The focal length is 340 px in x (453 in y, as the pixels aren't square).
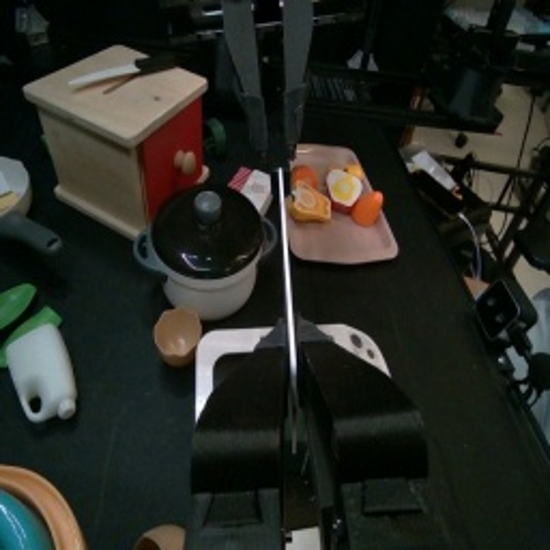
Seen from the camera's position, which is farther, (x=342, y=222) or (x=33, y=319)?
(x=342, y=222)

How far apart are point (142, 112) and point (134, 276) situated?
12.8cm

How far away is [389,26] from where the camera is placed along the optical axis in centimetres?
70.0

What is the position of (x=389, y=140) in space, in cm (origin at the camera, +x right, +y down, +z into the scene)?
(20.9, -18.9, 62.0)

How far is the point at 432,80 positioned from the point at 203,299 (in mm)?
628

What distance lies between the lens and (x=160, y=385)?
0.294 meters

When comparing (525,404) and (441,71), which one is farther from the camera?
(441,71)

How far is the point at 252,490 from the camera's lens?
0.071 metres

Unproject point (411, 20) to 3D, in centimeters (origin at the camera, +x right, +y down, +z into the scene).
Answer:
(27.5, -39.4, 68.2)

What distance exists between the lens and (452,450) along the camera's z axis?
296mm

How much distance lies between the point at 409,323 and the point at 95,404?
31.7 centimetres

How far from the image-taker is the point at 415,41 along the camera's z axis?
697 millimetres

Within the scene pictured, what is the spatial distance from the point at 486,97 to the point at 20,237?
742 millimetres

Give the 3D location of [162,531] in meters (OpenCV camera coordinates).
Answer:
(-0.074, 0.124, 0.217)

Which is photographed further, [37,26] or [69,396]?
[37,26]

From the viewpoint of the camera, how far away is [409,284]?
41.2 centimetres

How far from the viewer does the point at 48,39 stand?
70.1 centimetres

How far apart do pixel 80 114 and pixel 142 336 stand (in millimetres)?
178

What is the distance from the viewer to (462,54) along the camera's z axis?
0.617 metres

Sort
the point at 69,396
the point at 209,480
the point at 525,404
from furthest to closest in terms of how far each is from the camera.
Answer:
the point at 525,404, the point at 69,396, the point at 209,480

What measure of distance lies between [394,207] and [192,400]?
36.2 centimetres

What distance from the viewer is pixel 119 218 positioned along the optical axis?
390mm

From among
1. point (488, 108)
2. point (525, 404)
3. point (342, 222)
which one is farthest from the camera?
point (488, 108)
